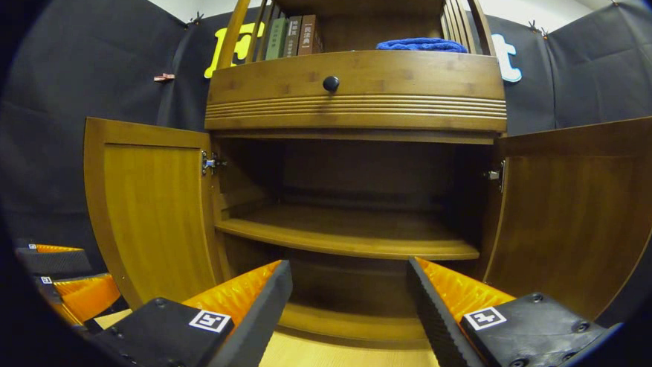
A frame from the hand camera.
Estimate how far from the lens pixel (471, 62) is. 11.4 in
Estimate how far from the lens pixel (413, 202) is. 30.4 in
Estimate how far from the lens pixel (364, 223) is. 22.9 in
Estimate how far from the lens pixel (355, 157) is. 31.4 in
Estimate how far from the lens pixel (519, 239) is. 9.3 in
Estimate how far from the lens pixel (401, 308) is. 23.1 in
